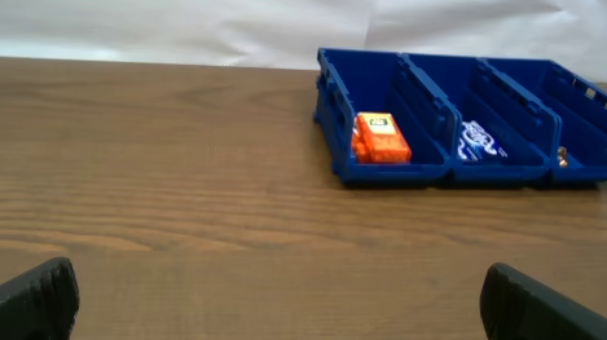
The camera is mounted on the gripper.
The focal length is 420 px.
How far ahead, along the approach direction, is the orange box at pixel (381, 137) from the gripper fingers (m)?
Answer:
0.283
Is the orange box at pixel (381, 137) sitting left or right of the fingertips?
Answer:
right
